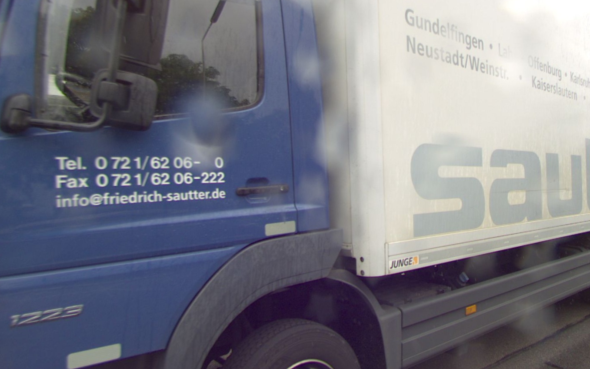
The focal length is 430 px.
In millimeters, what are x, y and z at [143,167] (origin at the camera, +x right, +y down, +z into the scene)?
(-559, -60, 1661)

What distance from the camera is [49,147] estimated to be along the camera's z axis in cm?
153

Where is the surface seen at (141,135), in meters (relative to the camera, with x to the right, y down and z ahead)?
(-0.57, -0.18, 1.68)

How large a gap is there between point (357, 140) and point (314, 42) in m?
0.53

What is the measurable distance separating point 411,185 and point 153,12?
1.53 metres

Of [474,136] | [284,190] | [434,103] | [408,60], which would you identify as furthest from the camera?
[474,136]

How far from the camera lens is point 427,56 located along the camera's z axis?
243 centimetres

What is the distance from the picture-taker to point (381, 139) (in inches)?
87.1

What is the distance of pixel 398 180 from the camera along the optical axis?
2152 millimetres

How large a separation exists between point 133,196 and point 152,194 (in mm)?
64

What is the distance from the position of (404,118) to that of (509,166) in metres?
1.13

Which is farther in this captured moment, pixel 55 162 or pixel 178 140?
pixel 178 140

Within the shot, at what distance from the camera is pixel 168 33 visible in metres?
1.61

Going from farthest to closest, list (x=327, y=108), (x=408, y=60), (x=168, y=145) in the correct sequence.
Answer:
(x=408, y=60), (x=327, y=108), (x=168, y=145)

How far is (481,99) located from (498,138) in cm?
32

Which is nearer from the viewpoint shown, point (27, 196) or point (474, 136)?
point (27, 196)

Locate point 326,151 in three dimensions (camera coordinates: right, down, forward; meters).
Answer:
(0.18, -0.18, 2.46)

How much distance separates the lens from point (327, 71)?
2413mm

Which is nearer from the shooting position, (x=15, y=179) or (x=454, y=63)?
(x=15, y=179)

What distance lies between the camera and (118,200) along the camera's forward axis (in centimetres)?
157

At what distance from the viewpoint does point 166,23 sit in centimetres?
155

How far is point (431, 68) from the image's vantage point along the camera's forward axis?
2446mm

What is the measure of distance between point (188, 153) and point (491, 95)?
2.10 m
